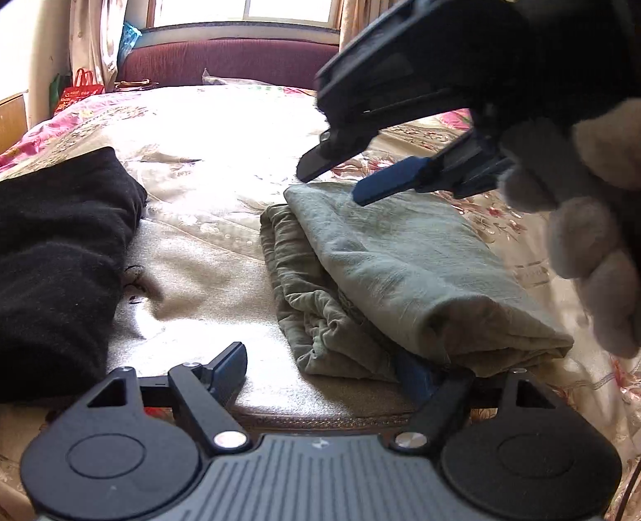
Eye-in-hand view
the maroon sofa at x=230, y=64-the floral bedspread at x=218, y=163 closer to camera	floral bedspread
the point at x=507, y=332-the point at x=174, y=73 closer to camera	point at x=507, y=332
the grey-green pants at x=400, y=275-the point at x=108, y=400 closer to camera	point at x=108, y=400
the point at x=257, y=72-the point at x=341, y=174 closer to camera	point at x=341, y=174
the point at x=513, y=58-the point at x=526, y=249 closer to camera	point at x=513, y=58
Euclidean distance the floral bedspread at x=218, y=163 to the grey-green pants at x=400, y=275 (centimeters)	33
